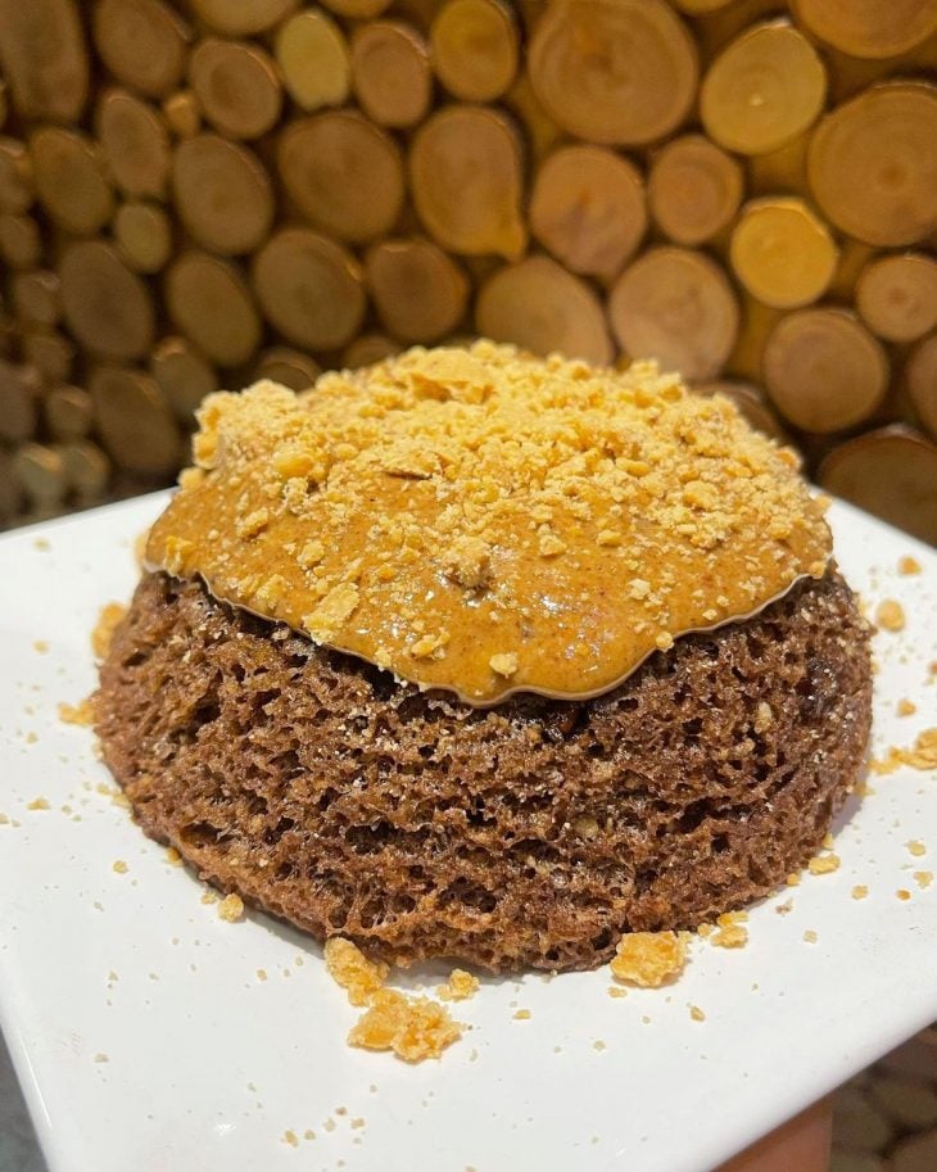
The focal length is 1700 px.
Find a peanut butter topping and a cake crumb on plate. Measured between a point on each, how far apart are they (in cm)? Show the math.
Peanut butter topping: pixel (490, 516), depth ≈ 21.7 cm
Cake crumb on plate: pixel (650, 958), depth ≈ 20.7 cm
Offset across the image ≈ 5.8 cm
Depth offset = 21.7 - 20.7 = 1.0 cm
Total distance = √(offset across the image² + depth offset²) = √(5.8² + 1.0²) = 5.9 cm
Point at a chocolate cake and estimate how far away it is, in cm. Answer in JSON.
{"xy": [461, 728], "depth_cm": 20.8}
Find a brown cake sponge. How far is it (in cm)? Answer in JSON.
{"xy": [487, 781], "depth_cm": 20.8}
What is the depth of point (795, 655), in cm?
22.4
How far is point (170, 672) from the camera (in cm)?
23.3
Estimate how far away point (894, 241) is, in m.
0.27
